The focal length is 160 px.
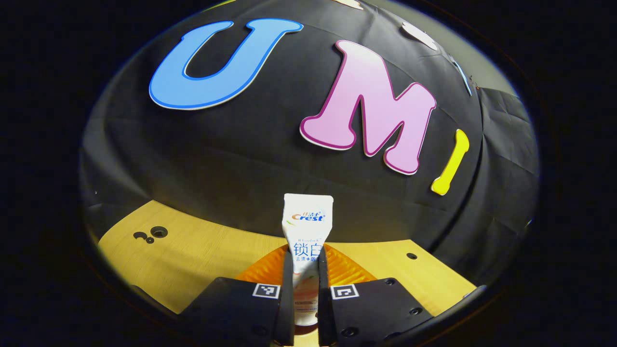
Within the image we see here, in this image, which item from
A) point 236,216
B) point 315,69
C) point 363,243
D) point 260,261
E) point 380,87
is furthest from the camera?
point 363,243

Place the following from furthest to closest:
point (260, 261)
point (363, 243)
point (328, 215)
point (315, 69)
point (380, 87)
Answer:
point (363, 243), point (380, 87), point (315, 69), point (328, 215), point (260, 261)

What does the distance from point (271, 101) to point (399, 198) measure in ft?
1.437

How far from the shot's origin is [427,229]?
0.527 meters

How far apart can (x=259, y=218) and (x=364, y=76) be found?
1.462ft

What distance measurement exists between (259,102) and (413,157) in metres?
0.404

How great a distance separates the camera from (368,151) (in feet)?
1.041

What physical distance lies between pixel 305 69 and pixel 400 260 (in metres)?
0.647

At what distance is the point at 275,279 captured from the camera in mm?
75

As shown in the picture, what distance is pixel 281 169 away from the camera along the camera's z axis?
30.5 centimetres

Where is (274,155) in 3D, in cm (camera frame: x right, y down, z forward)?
(-6.4, -4.7, 28.9)

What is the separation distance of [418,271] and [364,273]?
1.574ft

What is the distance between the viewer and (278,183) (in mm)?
317

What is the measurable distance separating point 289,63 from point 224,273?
47.8 centimetres

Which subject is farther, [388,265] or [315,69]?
[388,265]

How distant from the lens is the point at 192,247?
0.782 feet

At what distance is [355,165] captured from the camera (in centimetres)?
32.7

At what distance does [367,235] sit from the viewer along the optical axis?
1.460 ft

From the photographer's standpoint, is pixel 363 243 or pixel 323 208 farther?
pixel 363 243

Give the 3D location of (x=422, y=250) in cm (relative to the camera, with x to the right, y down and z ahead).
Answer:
(47.9, 35.2, 44.1)

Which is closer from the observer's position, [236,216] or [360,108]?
[360,108]

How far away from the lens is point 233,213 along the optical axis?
0.341 meters

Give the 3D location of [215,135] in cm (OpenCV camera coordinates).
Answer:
(-17.6, -9.0, 24.9)
